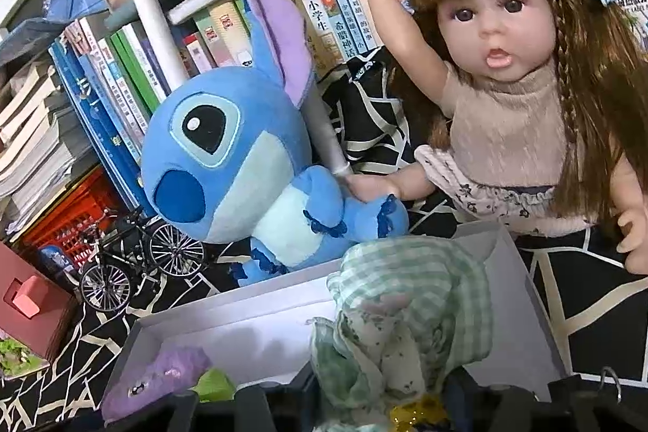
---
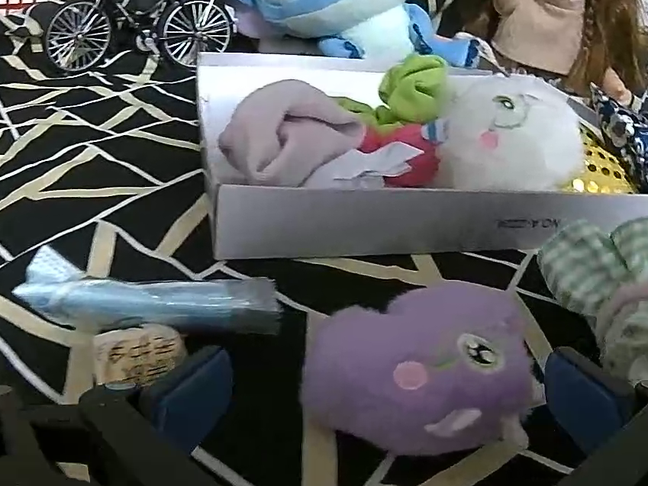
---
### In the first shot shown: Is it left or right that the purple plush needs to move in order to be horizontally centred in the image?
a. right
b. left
a

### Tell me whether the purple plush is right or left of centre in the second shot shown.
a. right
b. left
a

